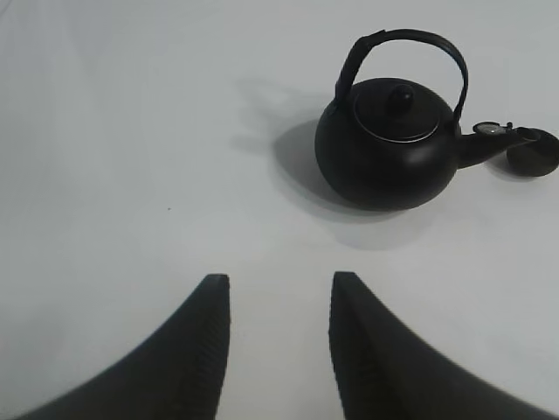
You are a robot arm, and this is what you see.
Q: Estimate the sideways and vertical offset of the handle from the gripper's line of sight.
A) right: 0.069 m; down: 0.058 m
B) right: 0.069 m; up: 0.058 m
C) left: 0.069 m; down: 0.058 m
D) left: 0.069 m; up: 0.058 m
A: B) right: 0.069 m; up: 0.058 m
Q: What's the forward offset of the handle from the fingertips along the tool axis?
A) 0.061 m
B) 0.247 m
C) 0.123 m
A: B) 0.247 m
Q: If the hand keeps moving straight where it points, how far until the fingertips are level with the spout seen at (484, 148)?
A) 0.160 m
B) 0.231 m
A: B) 0.231 m
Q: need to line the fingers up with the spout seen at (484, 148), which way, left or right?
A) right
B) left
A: A) right
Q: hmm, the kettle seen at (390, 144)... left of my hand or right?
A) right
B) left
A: A) right
